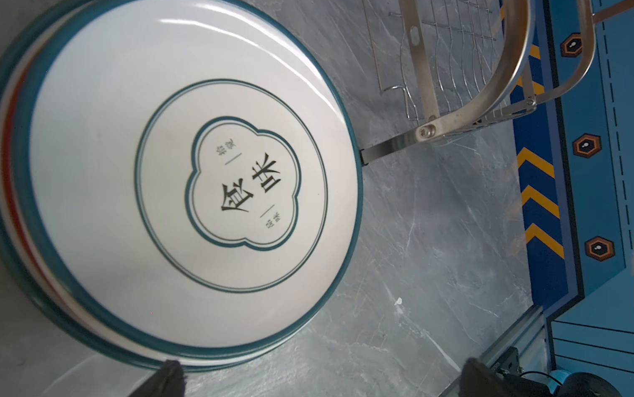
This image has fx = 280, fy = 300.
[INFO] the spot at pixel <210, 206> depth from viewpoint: 0.154 m
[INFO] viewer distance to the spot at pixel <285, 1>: 0.247 m
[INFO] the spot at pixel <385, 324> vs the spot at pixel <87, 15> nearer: the spot at pixel <87, 15>
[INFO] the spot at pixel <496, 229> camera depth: 0.492 m
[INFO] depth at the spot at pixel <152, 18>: 0.139 m
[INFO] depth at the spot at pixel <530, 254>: 0.638 m
